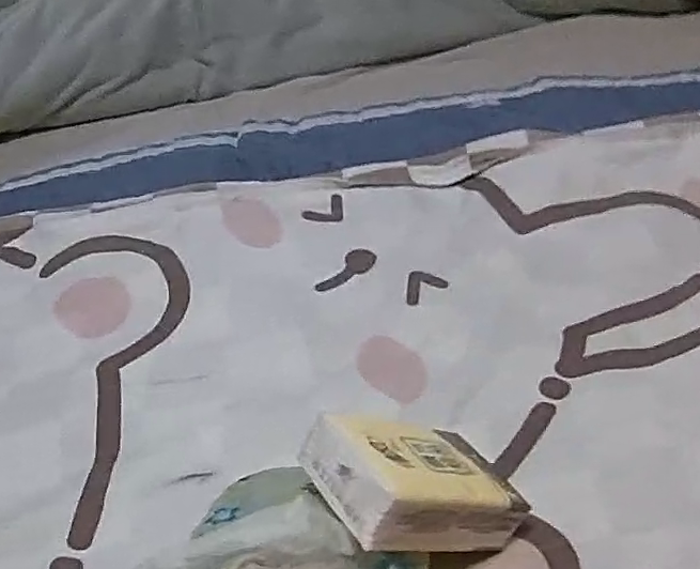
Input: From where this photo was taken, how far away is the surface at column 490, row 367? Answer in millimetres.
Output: 370 millimetres
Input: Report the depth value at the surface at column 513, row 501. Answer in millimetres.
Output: 289 millimetres
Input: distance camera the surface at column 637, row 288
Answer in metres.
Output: 0.392 metres
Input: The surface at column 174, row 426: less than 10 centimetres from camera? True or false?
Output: False
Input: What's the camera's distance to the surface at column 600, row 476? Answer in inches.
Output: 12.4 inches
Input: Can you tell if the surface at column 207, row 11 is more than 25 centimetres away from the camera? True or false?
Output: True
